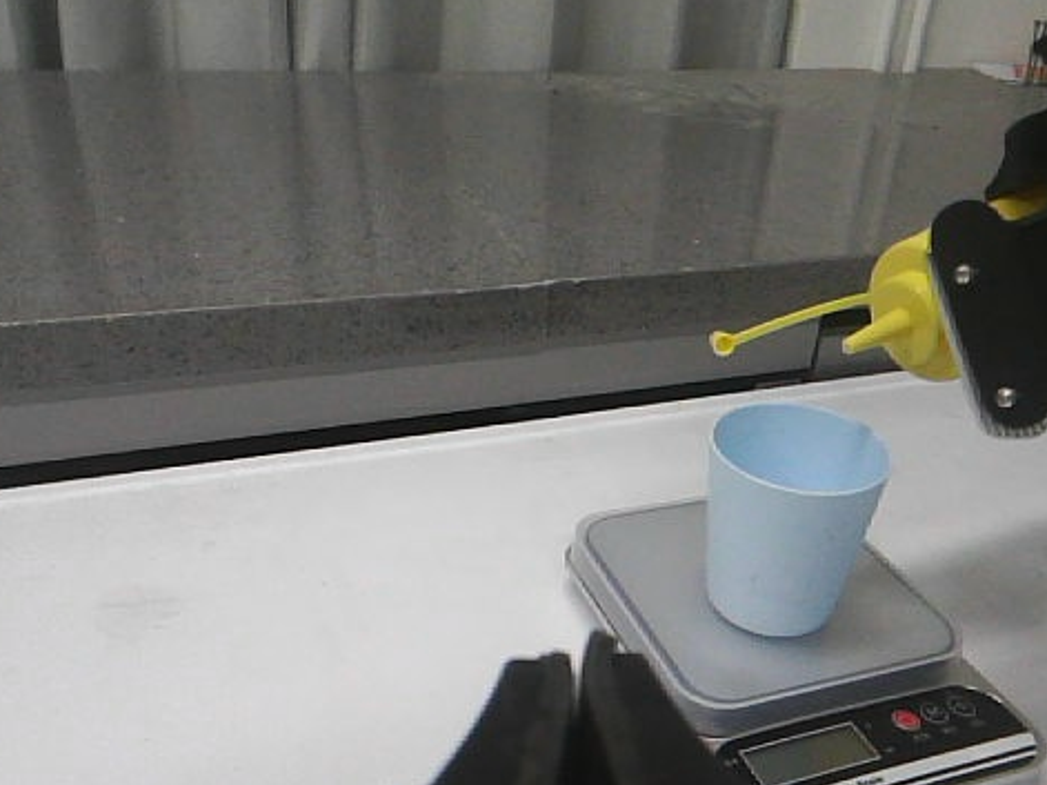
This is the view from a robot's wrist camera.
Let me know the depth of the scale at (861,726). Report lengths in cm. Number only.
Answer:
45.5
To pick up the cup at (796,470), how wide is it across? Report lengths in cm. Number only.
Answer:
6.8
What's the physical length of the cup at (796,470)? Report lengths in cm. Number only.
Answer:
10.1
